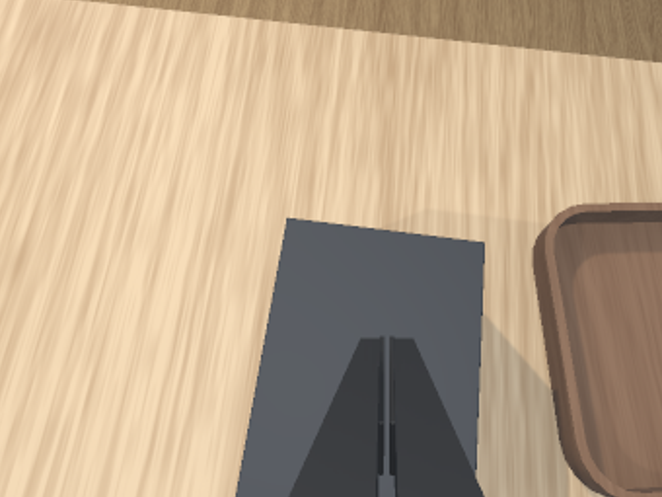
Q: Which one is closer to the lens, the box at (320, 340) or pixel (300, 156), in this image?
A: box at (320, 340)
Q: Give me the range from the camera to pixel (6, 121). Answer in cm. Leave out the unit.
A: 42.0
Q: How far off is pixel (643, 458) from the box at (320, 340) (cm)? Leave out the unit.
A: 22.9
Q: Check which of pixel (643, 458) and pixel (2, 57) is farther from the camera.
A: pixel (2, 57)
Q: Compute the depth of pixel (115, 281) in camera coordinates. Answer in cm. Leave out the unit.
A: 37.7
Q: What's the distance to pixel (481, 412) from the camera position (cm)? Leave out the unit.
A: 34.0
